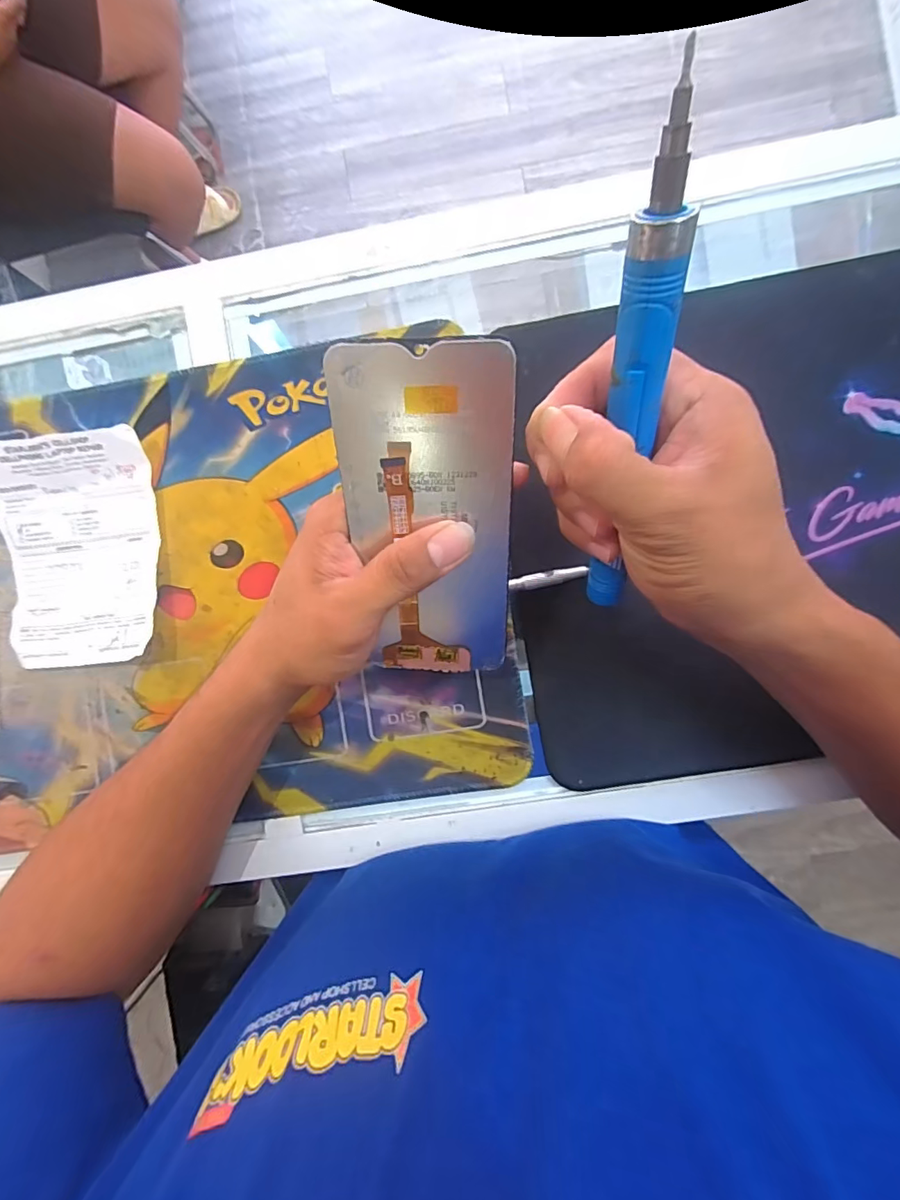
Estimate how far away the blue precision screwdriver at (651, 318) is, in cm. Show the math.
Edge pixels: (694, 28), (593, 600)
True span across the line of sight ≈ 22.0 cm
Span in pixels = √((694 - 593)² + (600 - 28)²) = 581 px
Focal length ≈ 500 px
Depth = focal length × true span / span in pixels = 500 × 22.0 / 581 = 18.9 cm
